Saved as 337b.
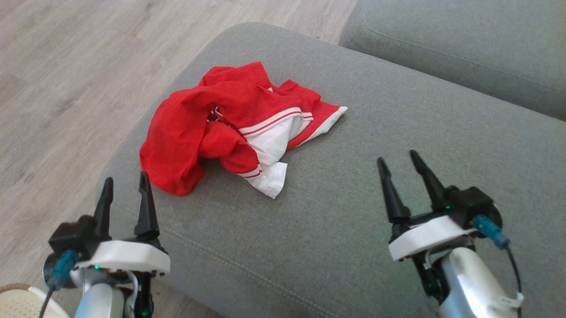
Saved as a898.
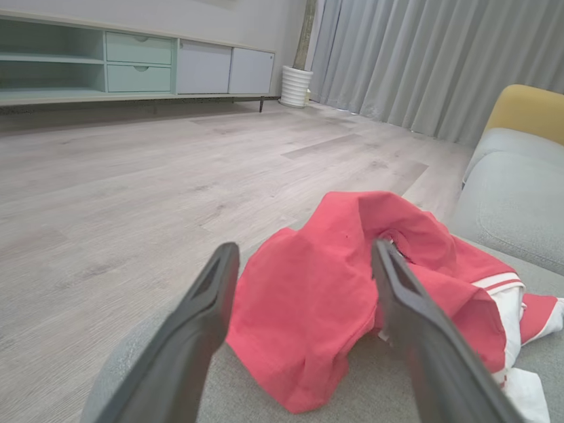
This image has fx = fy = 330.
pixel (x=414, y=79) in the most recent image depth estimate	11.5 ft
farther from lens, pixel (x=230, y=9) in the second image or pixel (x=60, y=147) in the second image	Pixel (x=230, y=9) in the second image
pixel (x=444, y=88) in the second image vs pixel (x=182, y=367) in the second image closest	Pixel (x=182, y=367) in the second image
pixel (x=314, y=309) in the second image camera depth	0.7 ft
